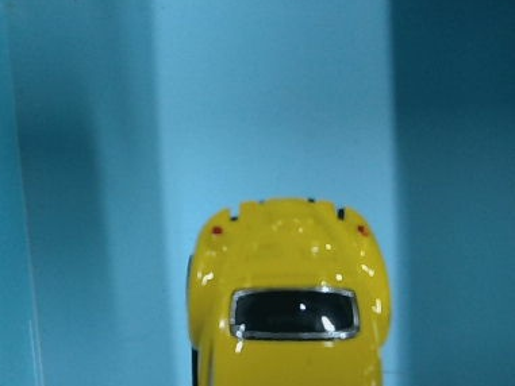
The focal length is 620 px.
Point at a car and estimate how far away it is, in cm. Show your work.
Position in the image: (287, 277)
Opposite edges: (196, 372), (380, 372)
Size in pixels = 380 - 196 = 184 px
Actual size ≈ 3.9 cm
Distance = focal length × actual size / size in pixels = 620 × 3.9 / 184 = 13.1 cm
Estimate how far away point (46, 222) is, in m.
0.25
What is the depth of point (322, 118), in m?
0.24
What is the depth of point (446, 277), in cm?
25.3
